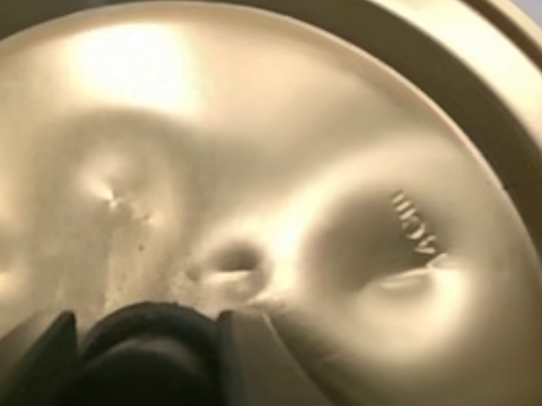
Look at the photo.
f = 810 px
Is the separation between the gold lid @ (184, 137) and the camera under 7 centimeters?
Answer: no
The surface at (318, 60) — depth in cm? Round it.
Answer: 14 centimeters
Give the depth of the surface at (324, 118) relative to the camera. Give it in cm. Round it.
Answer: 14 centimeters
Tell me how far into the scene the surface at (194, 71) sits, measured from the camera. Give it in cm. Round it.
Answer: 14 centimeters
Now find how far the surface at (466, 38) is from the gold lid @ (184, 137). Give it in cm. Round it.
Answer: 5 centimeters
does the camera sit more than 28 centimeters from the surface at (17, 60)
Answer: no
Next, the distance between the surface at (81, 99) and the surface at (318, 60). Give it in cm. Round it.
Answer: 4 centimeters
